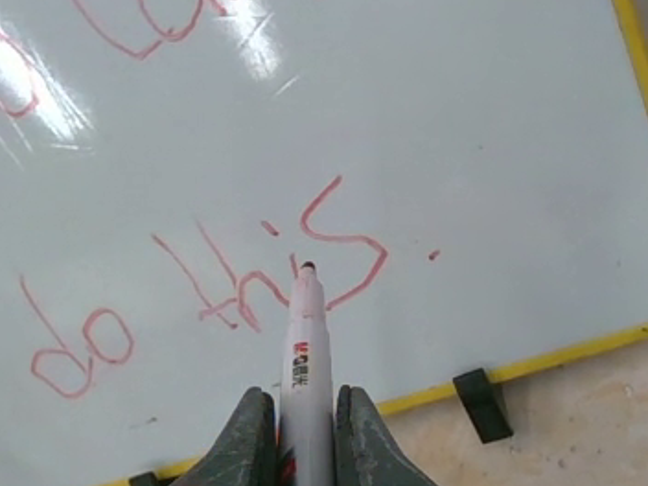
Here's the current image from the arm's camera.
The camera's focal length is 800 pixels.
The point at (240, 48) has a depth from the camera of 0.287 metres.
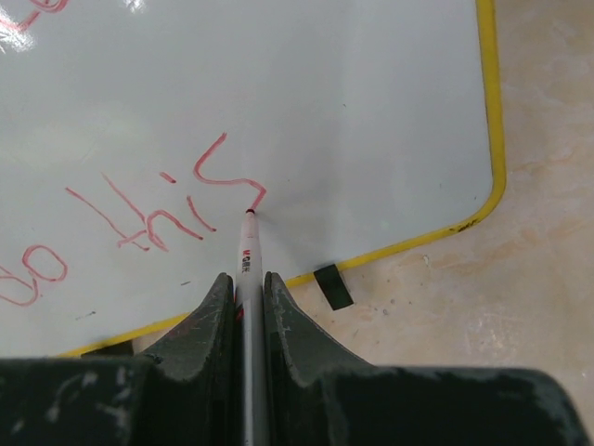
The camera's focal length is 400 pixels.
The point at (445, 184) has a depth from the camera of 0.203 metres.
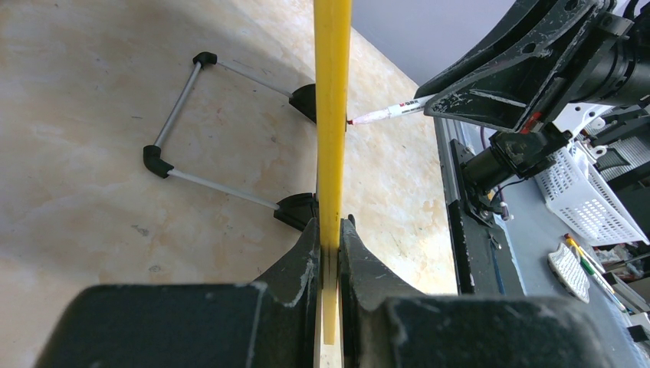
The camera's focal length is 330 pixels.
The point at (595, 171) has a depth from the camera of 1.004 metres.
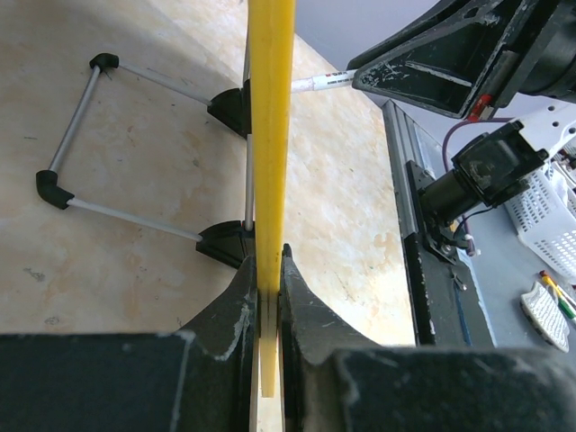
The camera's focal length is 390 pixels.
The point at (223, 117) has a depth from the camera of 0.361 metres.
